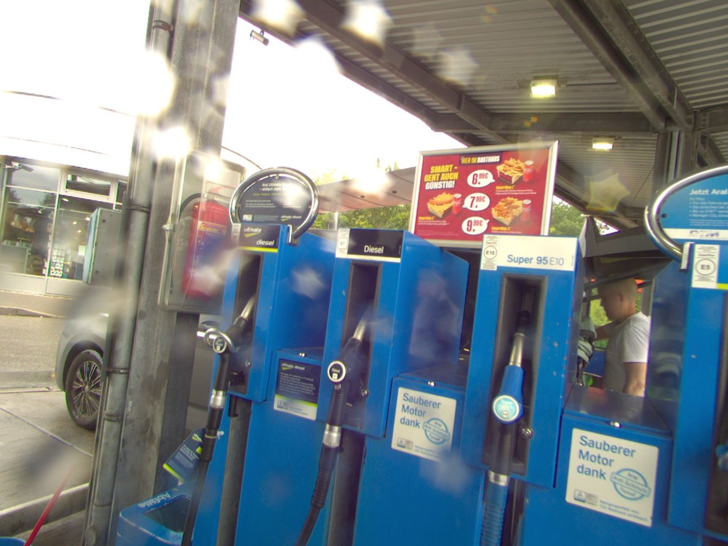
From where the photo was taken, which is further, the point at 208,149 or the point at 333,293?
the point at 208,149

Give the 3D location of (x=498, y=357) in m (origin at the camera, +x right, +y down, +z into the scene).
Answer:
(0.68, 0.42, 2.32)

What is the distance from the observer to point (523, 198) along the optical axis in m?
1.39

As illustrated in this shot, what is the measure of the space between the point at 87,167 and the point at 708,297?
14678 millimetres

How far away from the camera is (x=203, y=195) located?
1.87 meters

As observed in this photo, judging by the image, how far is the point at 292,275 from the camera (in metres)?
1.34

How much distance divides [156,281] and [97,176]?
13.4 metres

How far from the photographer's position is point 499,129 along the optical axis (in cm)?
136

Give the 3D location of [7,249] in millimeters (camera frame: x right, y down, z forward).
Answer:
(-10718, -700, 12936)

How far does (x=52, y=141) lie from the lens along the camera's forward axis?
1230cm

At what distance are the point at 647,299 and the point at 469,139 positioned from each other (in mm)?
689

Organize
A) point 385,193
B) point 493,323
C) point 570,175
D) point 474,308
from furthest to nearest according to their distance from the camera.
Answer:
point 385,193, point 493,323, point 474,308, point 570,175

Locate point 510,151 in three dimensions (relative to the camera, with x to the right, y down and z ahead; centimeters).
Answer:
(44, -35, 139)

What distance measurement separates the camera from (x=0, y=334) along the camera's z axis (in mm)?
7146

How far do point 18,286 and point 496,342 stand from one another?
14.7 meters

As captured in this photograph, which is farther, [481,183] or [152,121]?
[152,121]

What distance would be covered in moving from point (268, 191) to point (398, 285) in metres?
0.58

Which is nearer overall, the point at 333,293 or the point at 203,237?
the point at 333,293

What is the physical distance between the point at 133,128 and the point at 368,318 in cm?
142

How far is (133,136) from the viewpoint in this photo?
211 cm

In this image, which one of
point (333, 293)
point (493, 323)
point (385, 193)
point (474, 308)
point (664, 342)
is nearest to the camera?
point (664, 342)

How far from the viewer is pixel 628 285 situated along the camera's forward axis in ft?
8.52

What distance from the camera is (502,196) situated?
1.40 meters
